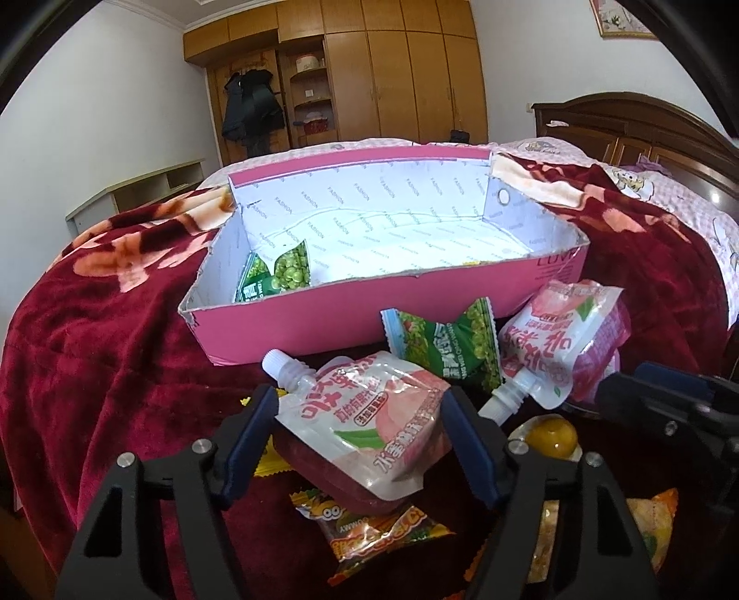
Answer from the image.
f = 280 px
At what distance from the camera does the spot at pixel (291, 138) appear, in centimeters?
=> ~268.8 centimeters.
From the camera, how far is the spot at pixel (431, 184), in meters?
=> ~0.267 meters.
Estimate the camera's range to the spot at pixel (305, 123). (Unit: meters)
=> ~2.514 meters.
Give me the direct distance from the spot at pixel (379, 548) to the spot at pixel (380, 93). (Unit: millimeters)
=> ~3053 millimeters.
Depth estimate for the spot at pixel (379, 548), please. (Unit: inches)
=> ~3.1 inches.
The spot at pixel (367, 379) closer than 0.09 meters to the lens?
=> No.
